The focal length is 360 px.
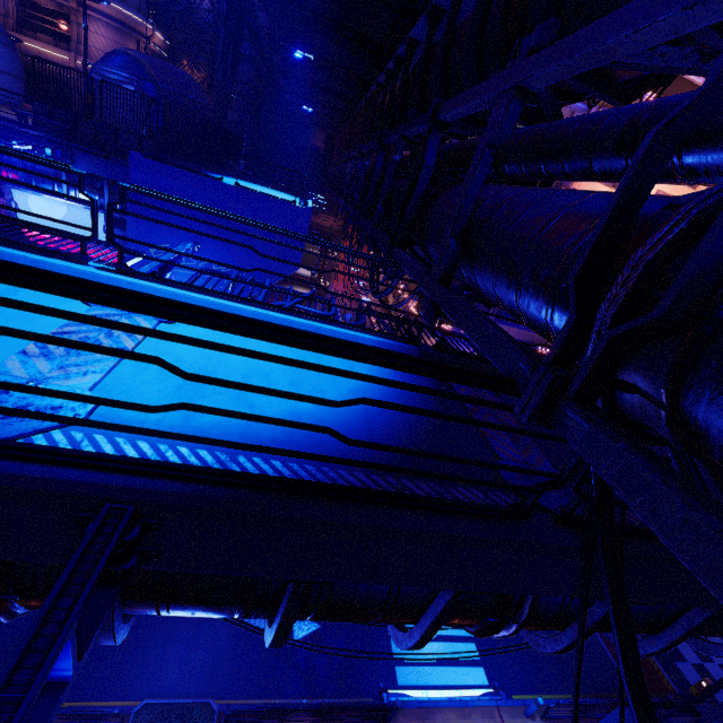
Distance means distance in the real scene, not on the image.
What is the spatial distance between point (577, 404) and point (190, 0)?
168 feet

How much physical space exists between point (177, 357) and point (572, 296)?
3.88 meters

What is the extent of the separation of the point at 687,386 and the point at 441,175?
5421 mm

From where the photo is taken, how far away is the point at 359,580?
2914 millimetres

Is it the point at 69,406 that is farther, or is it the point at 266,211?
the point at 266,211

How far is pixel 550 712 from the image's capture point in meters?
13.6

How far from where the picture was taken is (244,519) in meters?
2.45

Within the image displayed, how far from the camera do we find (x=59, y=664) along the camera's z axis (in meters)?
1.77

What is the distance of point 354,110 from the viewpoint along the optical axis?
19828mm

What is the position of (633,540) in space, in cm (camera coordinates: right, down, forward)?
(257, 169, 342)

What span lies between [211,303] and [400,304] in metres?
5.14

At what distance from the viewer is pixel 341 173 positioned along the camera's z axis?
2144 cm

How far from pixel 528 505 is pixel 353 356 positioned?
217 centimetres

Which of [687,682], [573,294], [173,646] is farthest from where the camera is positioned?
[687,682]

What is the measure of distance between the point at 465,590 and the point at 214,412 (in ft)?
8.66

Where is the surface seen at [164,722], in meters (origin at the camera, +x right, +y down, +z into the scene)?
(-5.35, 9.80, 9.81)

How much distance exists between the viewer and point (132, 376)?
140 inches

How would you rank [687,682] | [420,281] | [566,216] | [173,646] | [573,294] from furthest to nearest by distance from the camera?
[687,682] → [173,646] → [420,281] → [566,216] → [573,294]

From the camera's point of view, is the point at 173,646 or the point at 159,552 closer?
the point at 159,552

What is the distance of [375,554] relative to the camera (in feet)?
9.14

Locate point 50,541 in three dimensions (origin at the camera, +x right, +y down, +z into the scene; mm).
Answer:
(-2006, 1161, 2330)

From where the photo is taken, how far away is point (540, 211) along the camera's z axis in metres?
3.25

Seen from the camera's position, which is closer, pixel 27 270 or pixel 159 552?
pixel 27 270
